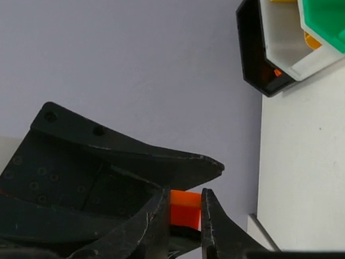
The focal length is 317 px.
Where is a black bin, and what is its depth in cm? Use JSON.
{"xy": [252, 35], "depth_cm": 62.3}
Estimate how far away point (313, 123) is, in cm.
53.6
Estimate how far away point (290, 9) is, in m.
0.508
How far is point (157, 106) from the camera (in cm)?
74.7
